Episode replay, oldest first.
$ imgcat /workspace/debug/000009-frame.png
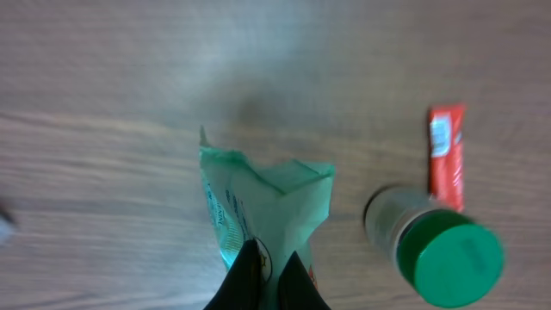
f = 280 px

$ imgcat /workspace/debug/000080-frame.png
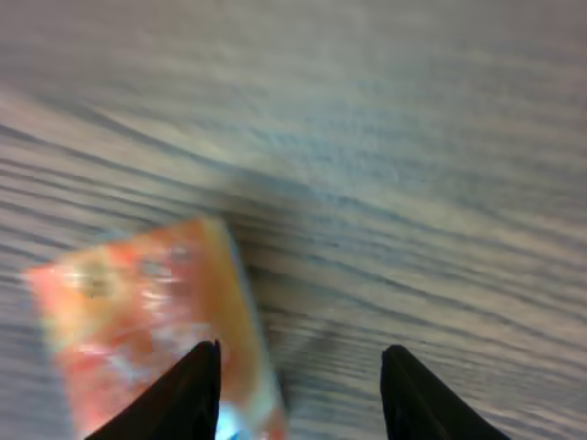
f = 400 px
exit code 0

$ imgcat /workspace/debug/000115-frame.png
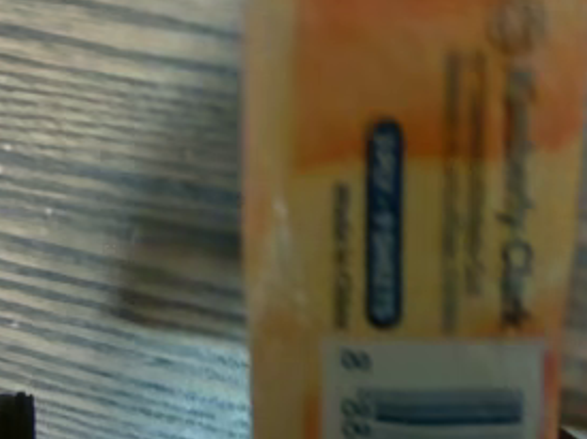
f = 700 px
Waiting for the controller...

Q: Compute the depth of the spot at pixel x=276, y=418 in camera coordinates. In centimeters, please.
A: 5.5
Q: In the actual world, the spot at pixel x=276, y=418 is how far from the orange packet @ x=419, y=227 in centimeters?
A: 2.0
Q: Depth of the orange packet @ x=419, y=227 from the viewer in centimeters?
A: 4.8
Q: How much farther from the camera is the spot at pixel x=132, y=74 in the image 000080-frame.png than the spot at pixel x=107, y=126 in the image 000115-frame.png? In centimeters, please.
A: 2.3
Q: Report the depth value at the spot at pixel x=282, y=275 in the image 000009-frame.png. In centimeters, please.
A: 7.1
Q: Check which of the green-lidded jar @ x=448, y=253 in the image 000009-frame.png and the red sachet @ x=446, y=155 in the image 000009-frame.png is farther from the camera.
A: red sachet
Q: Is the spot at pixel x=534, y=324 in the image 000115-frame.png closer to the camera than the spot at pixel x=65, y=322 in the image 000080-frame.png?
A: Yes.
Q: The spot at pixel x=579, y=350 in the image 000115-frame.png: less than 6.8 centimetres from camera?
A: No.
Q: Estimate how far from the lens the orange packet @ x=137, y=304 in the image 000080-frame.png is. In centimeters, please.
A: 10.4
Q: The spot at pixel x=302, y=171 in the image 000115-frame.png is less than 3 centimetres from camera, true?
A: No.
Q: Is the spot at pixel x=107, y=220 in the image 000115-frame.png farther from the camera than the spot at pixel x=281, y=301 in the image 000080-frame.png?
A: No.
